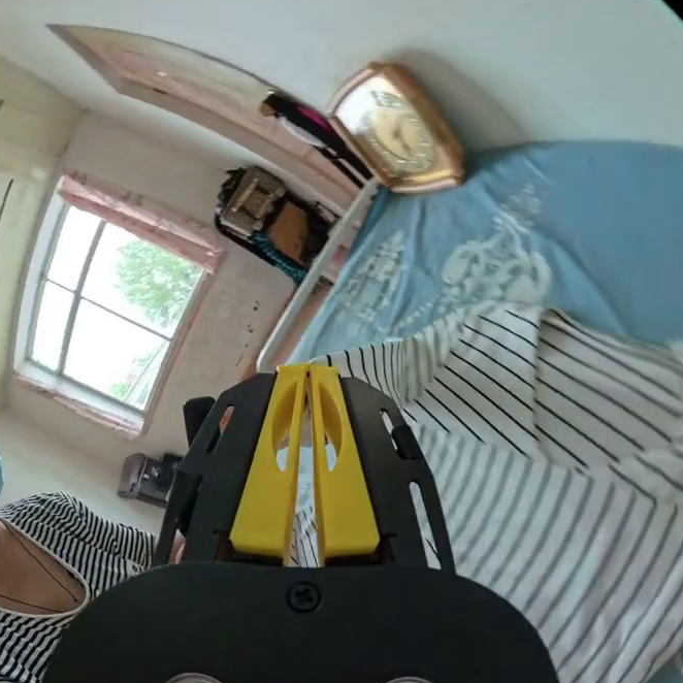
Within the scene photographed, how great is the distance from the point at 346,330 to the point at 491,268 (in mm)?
560

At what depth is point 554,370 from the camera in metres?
0.390

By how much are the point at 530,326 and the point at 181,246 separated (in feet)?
14.164

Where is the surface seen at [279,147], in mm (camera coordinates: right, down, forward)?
(-482, -1682, 2177)

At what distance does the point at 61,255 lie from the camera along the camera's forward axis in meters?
2.828

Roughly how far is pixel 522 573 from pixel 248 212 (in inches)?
129.00

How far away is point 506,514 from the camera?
34.5 cm

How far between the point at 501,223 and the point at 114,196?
4.385 m

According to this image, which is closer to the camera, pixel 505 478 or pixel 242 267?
pixel 505 478

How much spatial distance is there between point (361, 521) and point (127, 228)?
15.027ft

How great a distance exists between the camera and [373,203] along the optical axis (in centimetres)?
131.2

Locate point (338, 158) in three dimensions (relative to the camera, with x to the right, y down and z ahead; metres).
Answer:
(0.010, -1.001, 1.439)

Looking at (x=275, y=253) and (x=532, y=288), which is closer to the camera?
(x=532, y=288)

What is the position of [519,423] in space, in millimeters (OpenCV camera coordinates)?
(285, 120, 404)

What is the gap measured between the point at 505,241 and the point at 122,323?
15.199ft

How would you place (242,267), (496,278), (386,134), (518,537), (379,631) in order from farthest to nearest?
(242,267) → (386,134) → (496,278) → (518,537) → (379,631)

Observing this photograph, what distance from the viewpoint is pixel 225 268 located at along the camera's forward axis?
402.2 cm

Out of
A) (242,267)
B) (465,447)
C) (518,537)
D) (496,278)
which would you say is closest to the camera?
(518,537)

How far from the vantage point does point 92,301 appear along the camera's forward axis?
325.9cm

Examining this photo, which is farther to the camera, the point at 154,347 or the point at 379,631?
the point at 154,347

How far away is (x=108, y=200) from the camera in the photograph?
9.423ft

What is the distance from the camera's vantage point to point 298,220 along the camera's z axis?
10.443 ft

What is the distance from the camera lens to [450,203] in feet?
2.813
